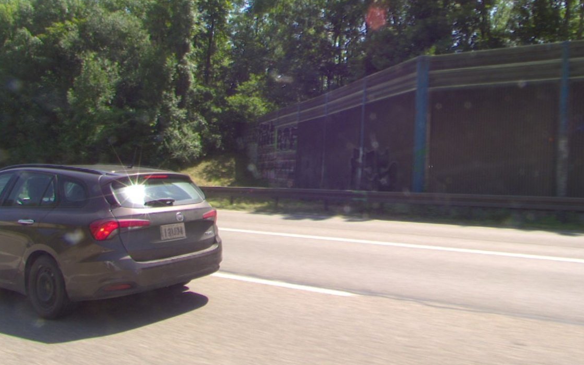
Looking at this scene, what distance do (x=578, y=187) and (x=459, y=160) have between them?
3280 mm

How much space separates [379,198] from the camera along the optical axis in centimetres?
1502

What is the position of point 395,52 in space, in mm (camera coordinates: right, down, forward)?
(3954, -4760, 19049)

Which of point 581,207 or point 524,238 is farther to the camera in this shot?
point 581,207

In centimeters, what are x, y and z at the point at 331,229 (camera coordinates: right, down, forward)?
(94, 106, 1220)

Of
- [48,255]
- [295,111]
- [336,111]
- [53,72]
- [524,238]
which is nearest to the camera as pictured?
[48,255]

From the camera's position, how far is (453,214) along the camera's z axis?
566 inches

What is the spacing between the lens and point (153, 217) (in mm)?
4806

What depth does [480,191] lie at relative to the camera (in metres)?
14.6

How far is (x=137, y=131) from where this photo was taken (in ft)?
114

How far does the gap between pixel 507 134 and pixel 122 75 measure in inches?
1256

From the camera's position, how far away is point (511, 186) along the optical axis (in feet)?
46.3

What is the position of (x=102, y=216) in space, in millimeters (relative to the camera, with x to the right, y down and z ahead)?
(-1751, 300, 4910)

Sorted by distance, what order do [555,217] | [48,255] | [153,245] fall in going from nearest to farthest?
[153,245] → [48,255] → [555,217]

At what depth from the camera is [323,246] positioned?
9771mm

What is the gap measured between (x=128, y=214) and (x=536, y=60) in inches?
503

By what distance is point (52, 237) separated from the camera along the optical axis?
514 cm

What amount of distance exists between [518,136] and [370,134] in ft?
19.9

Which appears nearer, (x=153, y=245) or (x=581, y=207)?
(x=153, y=245)

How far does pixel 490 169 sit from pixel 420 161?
2175 millimetres

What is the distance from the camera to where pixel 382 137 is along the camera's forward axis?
59.0 ft

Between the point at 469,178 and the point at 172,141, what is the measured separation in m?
24.6

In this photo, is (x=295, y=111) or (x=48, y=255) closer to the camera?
(x=48, y=255)
